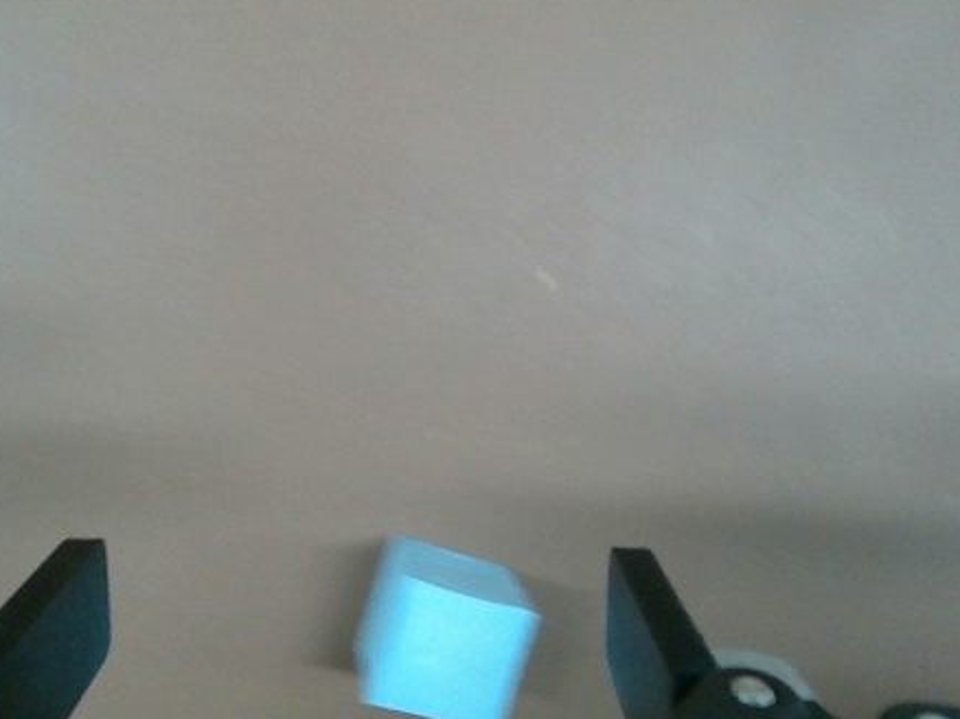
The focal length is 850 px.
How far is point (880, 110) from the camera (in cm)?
44.7
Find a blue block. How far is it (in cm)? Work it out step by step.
Position in the image: (446, 632)
Endpoints: (366, 613), (525, 662)
Size in the image = sqrt((525 - 366)^2 + (662 - 613)^2) = 166 px
True size ≈ 7.8 cm
Distance from the camera = focal length * true size / size in the image = 850 * 7.8 / 166 = 39.9 cm
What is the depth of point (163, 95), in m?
0.412
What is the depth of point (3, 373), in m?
0.404
